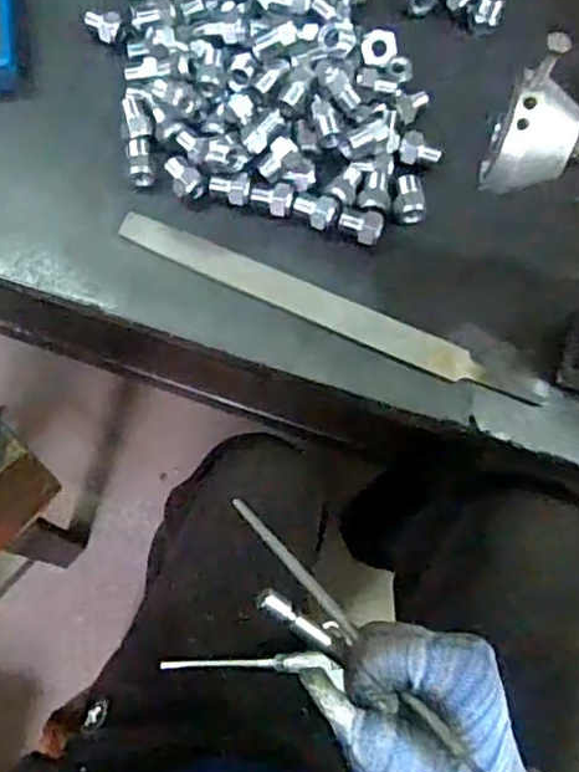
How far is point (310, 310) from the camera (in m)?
0.462
